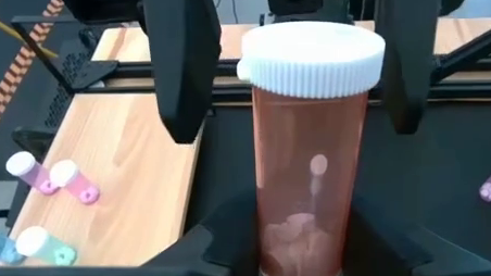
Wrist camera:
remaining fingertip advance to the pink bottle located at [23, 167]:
24.2 centimetres
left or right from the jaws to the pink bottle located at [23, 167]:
Left
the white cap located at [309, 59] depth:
5.6 centimetres
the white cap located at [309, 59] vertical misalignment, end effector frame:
4.8 centimetres up
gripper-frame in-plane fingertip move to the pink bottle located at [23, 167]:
27.1 centimetres left, 10.1 centimetres down
